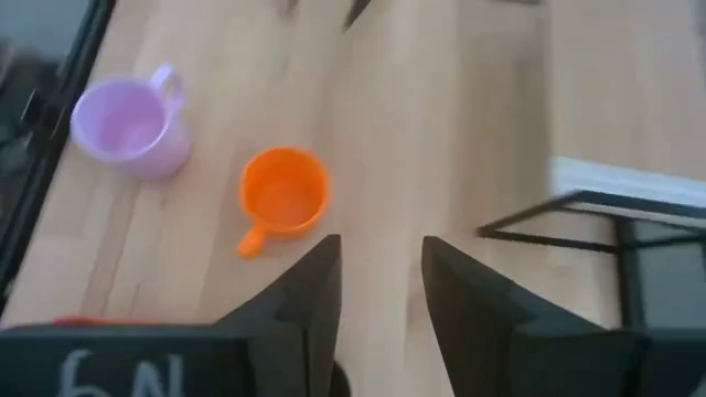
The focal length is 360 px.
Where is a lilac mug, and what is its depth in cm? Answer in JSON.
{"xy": [128, 132], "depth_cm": 39.6}
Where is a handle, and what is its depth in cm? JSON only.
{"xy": [166, 77], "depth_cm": 36.5}
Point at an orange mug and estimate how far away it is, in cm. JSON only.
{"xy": [282, 180], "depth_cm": 42.8}
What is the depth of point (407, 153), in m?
0.469
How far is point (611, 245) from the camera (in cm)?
48.3
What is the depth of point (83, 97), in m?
0.336
